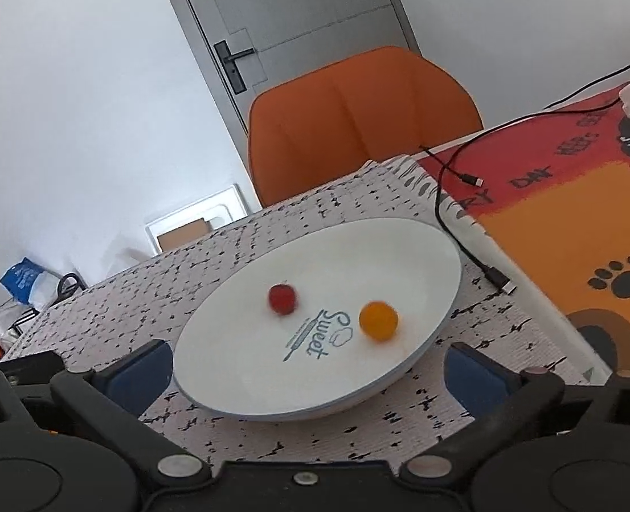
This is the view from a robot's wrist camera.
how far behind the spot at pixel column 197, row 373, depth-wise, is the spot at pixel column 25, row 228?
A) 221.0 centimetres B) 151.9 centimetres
B
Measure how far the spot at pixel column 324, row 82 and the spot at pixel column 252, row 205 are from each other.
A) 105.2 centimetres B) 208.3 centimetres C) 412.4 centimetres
A
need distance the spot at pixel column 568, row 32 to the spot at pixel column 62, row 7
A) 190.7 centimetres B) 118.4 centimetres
A
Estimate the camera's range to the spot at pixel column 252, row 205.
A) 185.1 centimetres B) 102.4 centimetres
A
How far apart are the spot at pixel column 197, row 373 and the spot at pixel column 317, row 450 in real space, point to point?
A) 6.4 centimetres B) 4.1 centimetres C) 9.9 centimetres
C
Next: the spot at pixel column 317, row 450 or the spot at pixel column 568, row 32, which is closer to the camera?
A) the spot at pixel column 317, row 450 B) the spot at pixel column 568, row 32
A
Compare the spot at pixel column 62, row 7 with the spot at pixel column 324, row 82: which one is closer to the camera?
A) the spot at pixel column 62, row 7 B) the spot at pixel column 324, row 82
B
